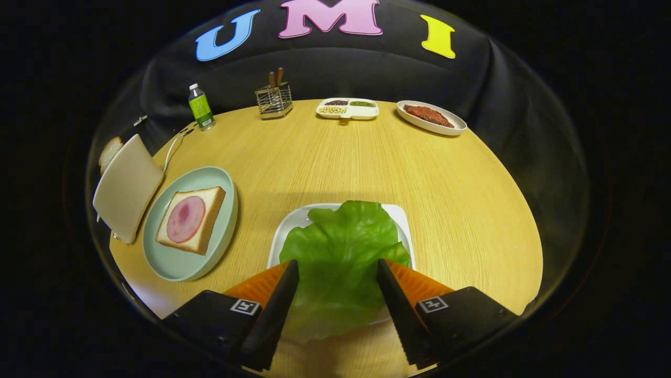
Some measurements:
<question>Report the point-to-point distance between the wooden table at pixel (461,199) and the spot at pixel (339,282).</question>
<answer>21.3 centimeters.</answer>
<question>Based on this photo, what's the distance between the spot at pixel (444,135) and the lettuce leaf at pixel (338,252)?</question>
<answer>40.1 centimeters.</answer>
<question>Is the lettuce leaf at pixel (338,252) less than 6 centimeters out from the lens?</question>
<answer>No.</answer>
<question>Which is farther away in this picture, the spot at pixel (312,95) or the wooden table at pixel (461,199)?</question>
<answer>The spot at pixel (312,95).</answer>
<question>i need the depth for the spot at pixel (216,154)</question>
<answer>30.4 centimeters.</answer>
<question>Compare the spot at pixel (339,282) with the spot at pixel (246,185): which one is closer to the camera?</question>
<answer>The spot at pixel (339,282).</answer>
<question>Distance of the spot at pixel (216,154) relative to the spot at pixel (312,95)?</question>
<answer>43.5 centimeters.</answer>
